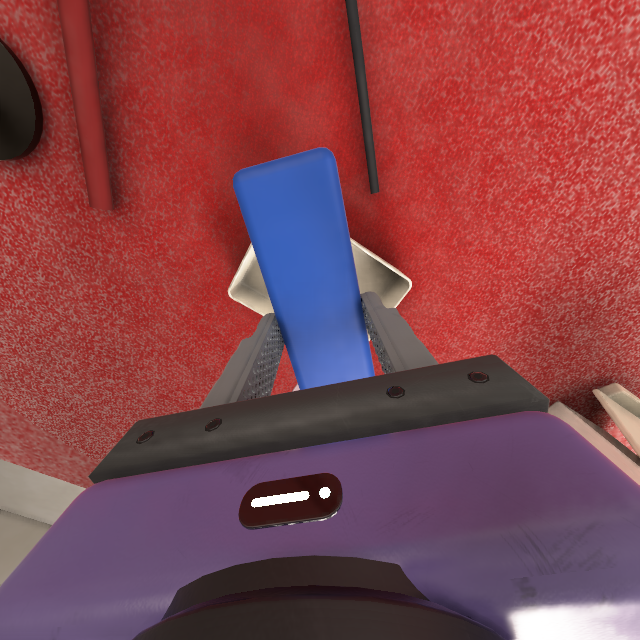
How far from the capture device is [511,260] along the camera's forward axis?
33.2cm

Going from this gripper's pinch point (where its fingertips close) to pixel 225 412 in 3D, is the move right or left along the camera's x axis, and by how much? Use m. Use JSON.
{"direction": "left", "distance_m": 0.029}

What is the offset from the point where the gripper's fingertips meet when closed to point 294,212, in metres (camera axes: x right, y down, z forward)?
(-0.015, -0.059, -0.041)

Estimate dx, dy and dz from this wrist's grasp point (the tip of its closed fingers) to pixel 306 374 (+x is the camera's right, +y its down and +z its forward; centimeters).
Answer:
(-1.1, 4.1, 0.3)

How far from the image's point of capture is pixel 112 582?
0.041 m

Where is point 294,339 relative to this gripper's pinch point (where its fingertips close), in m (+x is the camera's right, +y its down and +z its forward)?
(-0.019, 0.015, -0.009)

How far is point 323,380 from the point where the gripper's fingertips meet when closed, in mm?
47

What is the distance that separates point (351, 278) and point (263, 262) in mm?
55

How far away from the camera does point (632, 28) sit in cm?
24.4

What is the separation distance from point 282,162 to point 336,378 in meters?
0.141

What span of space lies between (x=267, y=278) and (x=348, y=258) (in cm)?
5.2

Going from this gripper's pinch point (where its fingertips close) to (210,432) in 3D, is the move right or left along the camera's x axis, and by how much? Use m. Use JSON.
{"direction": "left", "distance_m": 0.030}

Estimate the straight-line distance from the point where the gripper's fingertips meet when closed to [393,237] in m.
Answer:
0.193

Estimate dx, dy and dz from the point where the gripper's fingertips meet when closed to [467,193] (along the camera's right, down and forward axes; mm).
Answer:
(172, -147, 116)

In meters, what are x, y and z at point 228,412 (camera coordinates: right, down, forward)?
(-0.027, 0.027, 0.075)

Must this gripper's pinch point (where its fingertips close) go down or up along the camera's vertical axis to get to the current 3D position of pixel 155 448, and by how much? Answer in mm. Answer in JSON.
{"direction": "down", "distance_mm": 35}

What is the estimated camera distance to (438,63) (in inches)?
10.07

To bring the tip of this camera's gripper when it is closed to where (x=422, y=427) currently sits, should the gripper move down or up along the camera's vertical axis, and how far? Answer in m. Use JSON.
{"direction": "down", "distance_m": 0.025}

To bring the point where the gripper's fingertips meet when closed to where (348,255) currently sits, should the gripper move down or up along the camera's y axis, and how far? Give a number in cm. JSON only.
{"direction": "up", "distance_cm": 3.8}

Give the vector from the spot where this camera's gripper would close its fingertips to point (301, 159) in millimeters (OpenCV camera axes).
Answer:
(-11, -83, -50)
